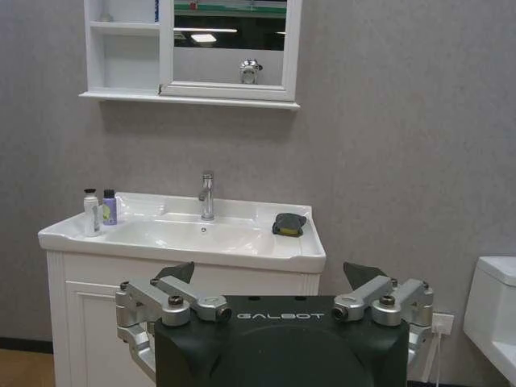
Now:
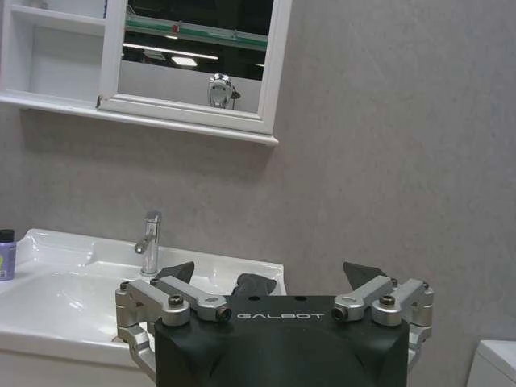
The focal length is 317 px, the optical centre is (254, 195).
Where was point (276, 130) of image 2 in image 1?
[298, 96]
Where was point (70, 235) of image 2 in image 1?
[145, 194]
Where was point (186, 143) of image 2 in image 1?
[227, 115]
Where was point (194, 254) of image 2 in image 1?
[240, 202]
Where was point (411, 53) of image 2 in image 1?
[409, 19]
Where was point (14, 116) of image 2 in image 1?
[95, 107]
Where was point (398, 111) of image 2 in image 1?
[400, 71]
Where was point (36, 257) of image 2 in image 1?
[126, 211]
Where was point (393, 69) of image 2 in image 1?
[394, 35]
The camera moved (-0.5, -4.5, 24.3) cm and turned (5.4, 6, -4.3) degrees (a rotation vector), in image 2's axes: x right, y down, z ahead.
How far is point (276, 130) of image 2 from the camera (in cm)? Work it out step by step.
Same point in image 1: (298, 96)
Lens distortion: small
Without the rotation = (298, 96) rotated by (-5.4, -6, 4.3) degrees = (270, 131)
Shift in x = 270 - 276 = -6 px, too small to triangulate
Depth by eye ~ 89.2 cm
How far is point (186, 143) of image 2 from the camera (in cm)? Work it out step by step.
Same point in image 1: (227, 115)
Lens distortion: small
Without the rotation = (227, 115) rotated by (-5.4, -6, 4.3) degrees = (199, 142)
Shift in x = 199 - 186 = 13 px
Pixels from centre = 199 - 254 = -55 px
Depth = (focal length * move right - pixels from centre * move ahead) / shift = (317 * (-0.5) - (-55) * 24.3) / 13 = (-158.5 - (-1336.5)) / 13 = 1178 / 13 = 90.6 cm
